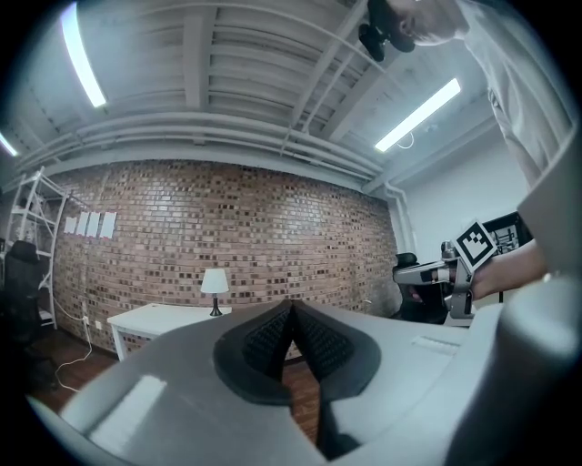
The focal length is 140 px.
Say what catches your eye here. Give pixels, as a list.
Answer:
- ceiling [200, 55]

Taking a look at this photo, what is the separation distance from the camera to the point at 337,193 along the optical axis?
2120 millimetres

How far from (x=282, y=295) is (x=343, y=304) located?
2.888ft

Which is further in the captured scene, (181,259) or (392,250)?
(392,250)

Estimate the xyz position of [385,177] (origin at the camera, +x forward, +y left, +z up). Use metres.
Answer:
(1.997, -1.638, 0.959)

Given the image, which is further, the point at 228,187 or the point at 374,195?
the point at 374,195

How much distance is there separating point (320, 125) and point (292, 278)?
2.143 meters

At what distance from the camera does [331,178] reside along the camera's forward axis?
214.8cm

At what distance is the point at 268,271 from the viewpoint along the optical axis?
1.409 metres

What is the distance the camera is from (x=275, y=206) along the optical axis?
163.2 centimetres

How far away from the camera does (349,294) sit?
1.721 metres

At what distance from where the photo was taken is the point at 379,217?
2453 millimetres

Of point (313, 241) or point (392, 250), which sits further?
point (392, 250)

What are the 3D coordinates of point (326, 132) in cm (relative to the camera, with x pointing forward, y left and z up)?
(162.3, -49.6, 140.9)

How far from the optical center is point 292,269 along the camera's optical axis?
1513 millimetres

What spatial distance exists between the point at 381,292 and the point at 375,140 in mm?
2576

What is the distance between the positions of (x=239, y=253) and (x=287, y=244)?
54.5 centimetres

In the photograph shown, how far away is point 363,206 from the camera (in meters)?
2.308
